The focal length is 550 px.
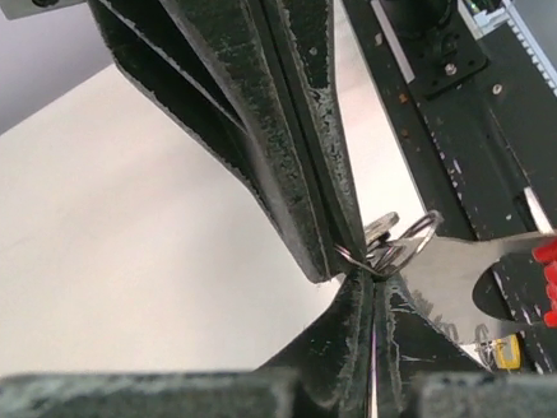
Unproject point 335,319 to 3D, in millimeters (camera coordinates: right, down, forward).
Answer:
(11, 21, 103)

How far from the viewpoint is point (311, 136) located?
0.107 meters

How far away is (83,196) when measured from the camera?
2.534ft

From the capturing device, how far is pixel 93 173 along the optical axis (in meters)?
0.781

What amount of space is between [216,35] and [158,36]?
2.9cm

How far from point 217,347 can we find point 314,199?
0.475 meters

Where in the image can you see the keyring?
(423,230)

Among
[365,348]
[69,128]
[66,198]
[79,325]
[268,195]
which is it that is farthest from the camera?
[69,128]

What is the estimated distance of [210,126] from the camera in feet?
0.450

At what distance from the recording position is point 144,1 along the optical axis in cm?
12.2

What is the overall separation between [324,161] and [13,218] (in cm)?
81.7

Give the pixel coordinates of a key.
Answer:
(453, 282)

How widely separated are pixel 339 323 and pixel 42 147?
852 millimetres

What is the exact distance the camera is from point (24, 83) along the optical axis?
37.44 inches

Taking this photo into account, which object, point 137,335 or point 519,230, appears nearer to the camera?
point 519,230

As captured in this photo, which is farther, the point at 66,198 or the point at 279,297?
the point at 66,198

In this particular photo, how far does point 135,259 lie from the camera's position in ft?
2.208

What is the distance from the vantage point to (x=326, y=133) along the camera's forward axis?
0.108 metres

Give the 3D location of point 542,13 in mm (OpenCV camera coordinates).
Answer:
(256, -192, 496)
